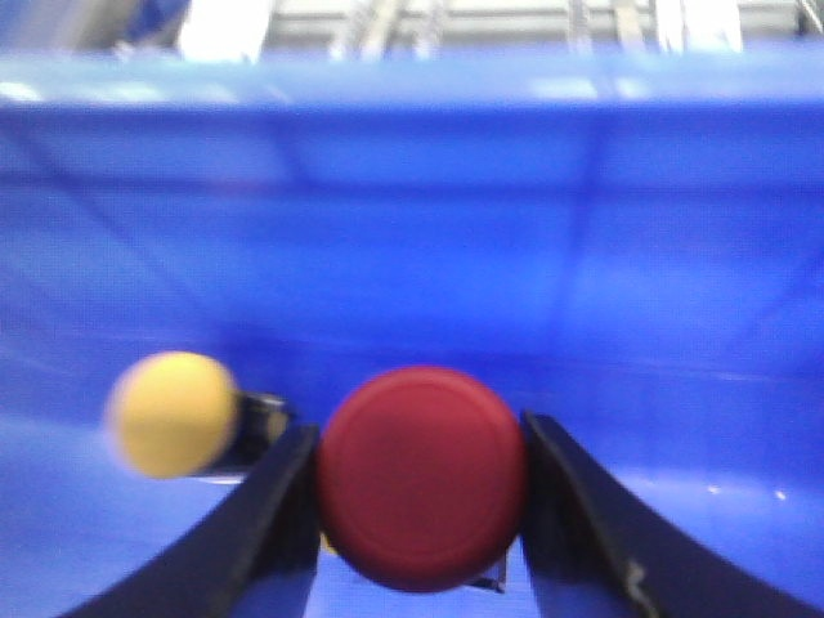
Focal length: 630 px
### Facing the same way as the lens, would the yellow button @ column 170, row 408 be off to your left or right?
Left

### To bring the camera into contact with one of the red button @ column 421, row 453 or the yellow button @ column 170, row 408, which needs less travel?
The red button

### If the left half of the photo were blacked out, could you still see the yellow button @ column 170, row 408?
No

